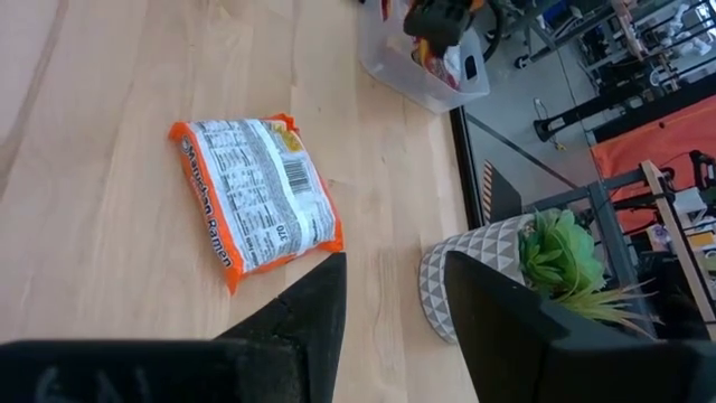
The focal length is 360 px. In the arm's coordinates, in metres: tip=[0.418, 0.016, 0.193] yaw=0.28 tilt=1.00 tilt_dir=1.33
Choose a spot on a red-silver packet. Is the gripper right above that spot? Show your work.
Red-silver packet: at (256, 202)
Going straight down, the gripper lands at: (197, 330)
Error right in the picture ≈ 0.017 m
Error up in the picture ≈ 0.093 m
Picture right, in the arm's axes = (cos(yaw), sin(yaw)) = (cos(0.28), sin(0.28)) = (0.961, 0.276)
Picture up, in the arm's axes = (-sin(yaw), cos(yaw)) = (-0.276, 0.961)
Move = error right * picture right + error up * picture up = 0.017 * (0.961, 0.276) + 0.093 * (-0.276, 0.961) = (-0.009, 0.094) m
New position = tip + move = (0.418, 0.016) + (-0.009, 0.094) = (0.409, 0.110) m
Distance to move = sqrt((-0.009)^2 + 0.094^2) = 0.094 m
Lined up (within 0.02 m)? 0.094 >= 0.02, so no
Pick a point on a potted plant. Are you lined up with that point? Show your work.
Potted plant: at (499, 249)
Going straight down, the gripper lands at: (197, 330)
Error right in the picture ≈ 0.238 m
Error up in the picture ≈ 0.085 m
Picture right, in the arm's axes = (cos(yaw), sin(yaw)) = (cos(0.28), sin(0.28)) = (0.961, 0.276)
Picture up, in the arm's axes = (-sin(yaw), cos(yaw)) = (-0.276, 0.961)
Move = error right * picture right + error up * picture up = 0.238 * (0.961, 0.276) + 0.085 * (-0.276, 0.961) = (0.205, 0.147) m
New position = tip + move = (0.418, 0.016) + (0.205, 0.147) = (0.623, 0.163) m
Distance to move = sqrt(0.205^2 + 0.147^2) = 0.252 m
Lined up (within 0.02 m)? 0.252 >= 0.02, so no
